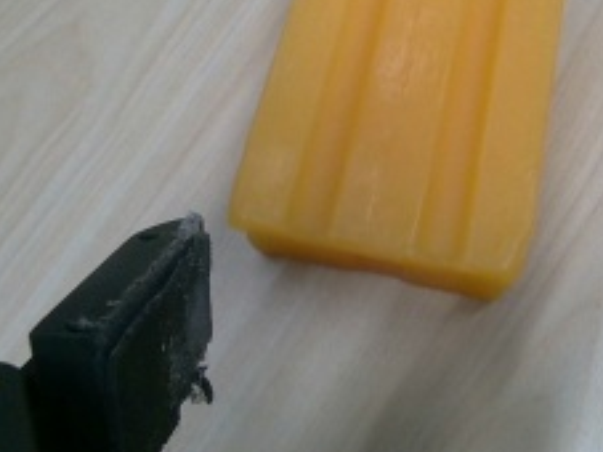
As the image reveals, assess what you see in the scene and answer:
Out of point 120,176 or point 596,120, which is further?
point 120,176

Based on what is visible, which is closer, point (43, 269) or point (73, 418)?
point (73, 418)

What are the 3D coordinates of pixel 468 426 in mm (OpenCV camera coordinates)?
(43, 51, 143)

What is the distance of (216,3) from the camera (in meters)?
0.20

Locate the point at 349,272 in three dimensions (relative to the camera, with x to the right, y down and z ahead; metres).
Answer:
(0.014, 0.013, 0.160)

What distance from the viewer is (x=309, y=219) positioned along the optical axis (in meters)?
0.13

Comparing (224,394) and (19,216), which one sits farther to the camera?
(19,216)

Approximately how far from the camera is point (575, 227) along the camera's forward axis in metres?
0.15

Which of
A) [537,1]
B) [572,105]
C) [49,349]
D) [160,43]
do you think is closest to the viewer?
[49,349]

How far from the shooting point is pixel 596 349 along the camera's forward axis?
0.14 m

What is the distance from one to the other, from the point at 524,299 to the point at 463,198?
0.131ft

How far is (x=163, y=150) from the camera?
0.596 feet

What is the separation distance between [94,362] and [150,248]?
23 mm

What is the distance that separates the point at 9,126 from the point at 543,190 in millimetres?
166

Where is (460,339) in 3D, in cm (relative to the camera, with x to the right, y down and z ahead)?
(4.3, 3.0, 15.0)

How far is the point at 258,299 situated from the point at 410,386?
47 millimetres

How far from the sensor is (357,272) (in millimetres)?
159

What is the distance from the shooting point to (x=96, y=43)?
0.649 feet

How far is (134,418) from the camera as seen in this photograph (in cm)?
7.3

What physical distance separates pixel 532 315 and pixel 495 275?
0.107ft

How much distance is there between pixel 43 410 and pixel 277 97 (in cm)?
9.3

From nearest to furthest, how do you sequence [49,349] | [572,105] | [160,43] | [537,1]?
[49,349], [537,1], [572,105], [160,43]

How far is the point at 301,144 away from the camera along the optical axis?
13.9cm
